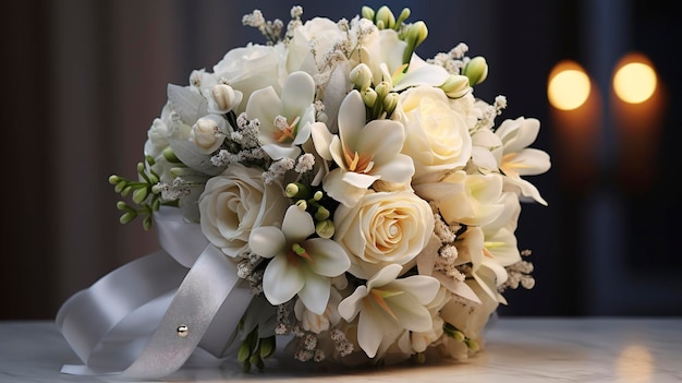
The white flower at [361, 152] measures 5.6 cm across.
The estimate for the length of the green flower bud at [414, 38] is 2.9 cm.
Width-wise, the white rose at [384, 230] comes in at 5.7 cm.
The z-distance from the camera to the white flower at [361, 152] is 82.3 cm.
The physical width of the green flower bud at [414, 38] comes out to 1.2 cm.
